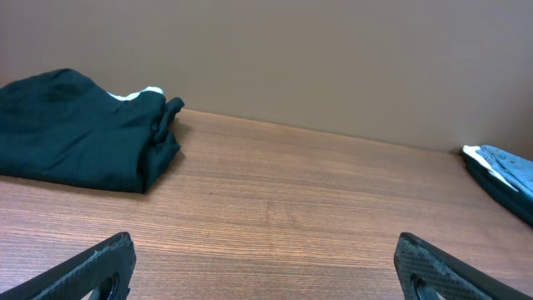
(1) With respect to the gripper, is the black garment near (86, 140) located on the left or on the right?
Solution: left
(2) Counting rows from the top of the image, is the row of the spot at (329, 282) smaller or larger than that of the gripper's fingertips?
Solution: larger
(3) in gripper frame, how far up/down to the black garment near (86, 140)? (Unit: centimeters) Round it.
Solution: 7 centimeters down
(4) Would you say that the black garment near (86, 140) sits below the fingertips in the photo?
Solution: no
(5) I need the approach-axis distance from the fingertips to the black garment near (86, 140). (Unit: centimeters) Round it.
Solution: 25 centimeters
